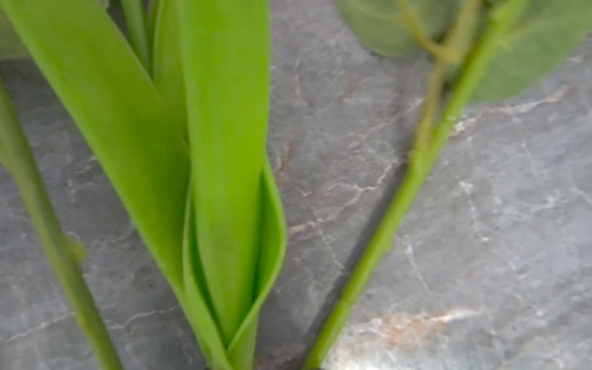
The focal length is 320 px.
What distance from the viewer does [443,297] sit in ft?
0.349

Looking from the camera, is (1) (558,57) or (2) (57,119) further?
(1) (558,57)

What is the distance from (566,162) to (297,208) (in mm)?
85

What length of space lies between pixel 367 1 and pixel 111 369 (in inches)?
4.82

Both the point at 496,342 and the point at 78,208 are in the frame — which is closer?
the point at 78,208

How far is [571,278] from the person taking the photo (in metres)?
0.114

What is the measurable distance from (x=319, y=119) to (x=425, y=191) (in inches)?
1.51

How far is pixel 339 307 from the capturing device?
9.9cm

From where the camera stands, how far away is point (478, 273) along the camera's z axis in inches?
4.27

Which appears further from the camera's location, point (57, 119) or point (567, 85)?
point (567, 85)

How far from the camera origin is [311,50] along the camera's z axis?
0.097 m

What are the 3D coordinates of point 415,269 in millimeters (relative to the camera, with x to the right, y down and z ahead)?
(36, 25, 104)

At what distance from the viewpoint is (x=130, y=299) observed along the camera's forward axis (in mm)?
88

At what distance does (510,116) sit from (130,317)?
127 millimetres

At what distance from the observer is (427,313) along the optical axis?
10.5 cm

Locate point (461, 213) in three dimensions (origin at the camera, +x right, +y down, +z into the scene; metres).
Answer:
(0.050, 0.009, 0.107)

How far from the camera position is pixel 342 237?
0.100m

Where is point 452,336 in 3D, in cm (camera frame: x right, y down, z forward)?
(4.8, 4.5, 10.7)

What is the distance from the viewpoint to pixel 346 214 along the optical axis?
100mm

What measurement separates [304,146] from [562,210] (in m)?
0.084
